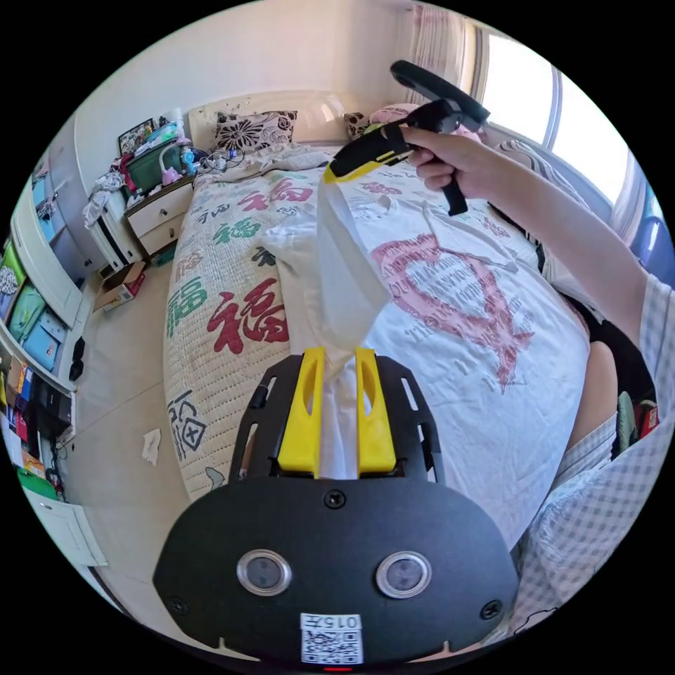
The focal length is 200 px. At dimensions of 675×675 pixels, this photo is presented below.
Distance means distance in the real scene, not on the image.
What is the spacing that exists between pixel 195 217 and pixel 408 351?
0.71 m

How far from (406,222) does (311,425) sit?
44.0 centimetres

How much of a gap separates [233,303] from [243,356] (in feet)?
0.28

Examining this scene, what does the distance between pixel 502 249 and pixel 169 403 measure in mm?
711

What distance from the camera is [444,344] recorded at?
216 mm

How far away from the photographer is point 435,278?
0.27 metres

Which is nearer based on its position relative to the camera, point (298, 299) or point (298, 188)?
point (298, 299)

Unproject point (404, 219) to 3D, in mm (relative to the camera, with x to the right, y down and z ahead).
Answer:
(142, -274, 374)

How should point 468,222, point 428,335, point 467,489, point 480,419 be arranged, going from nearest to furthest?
point 467,489
point 480,419
point 428,335
point 468,222

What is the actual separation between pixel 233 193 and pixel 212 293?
1.832 feet

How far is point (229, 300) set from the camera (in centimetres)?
24.1

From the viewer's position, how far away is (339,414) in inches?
6.79

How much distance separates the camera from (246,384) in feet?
0.60

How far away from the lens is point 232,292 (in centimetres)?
25.0

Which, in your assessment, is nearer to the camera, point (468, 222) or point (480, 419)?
point (480, 419)

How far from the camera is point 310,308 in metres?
0.24

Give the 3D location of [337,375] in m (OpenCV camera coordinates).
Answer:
(-0.003, 0.033, 0.199)

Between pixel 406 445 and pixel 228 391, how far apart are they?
178 millimetres

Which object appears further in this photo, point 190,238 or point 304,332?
point 190,238

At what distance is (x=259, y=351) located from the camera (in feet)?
0.67

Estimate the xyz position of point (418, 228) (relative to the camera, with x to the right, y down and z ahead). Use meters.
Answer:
(0.164, -0.237, 0.353)

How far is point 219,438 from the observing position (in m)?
0.15

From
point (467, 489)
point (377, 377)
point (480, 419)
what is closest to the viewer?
point (377, 377)
